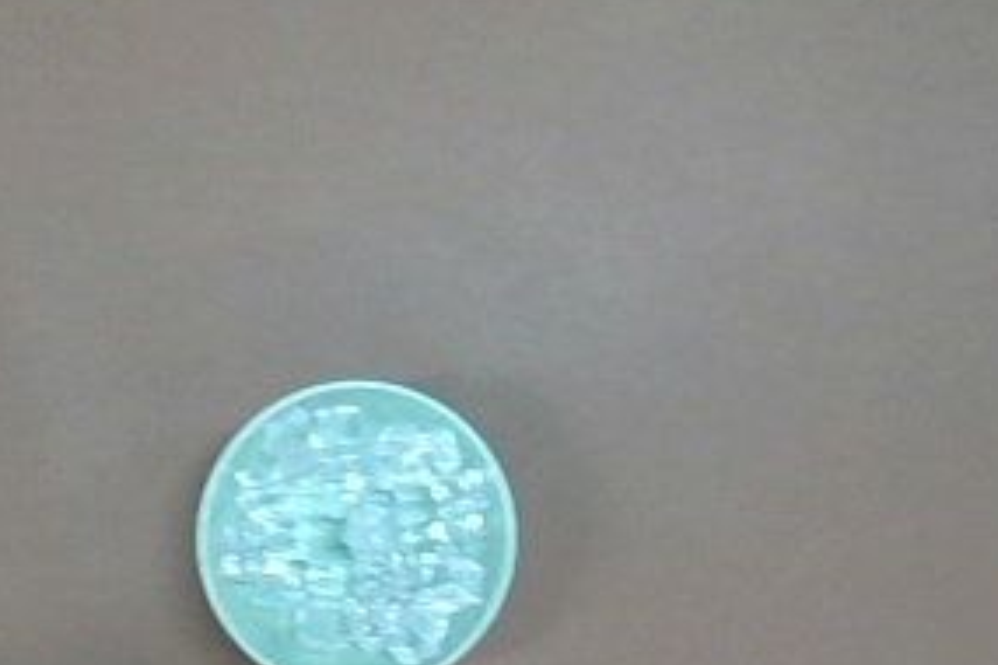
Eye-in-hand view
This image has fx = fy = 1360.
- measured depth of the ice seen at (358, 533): 604 mm
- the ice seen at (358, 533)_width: 111 mm
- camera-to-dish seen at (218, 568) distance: 585 mm
